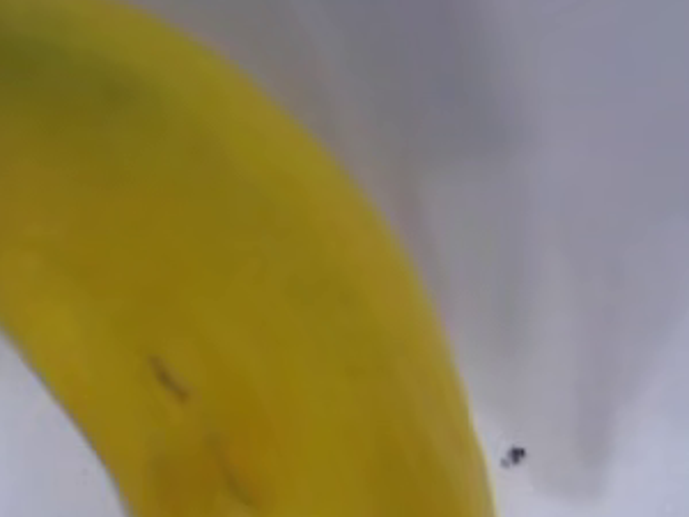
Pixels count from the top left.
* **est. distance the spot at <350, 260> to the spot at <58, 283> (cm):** 2.7
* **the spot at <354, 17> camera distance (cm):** 12.8
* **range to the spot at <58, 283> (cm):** 10.0
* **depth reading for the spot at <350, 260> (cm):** 11.0
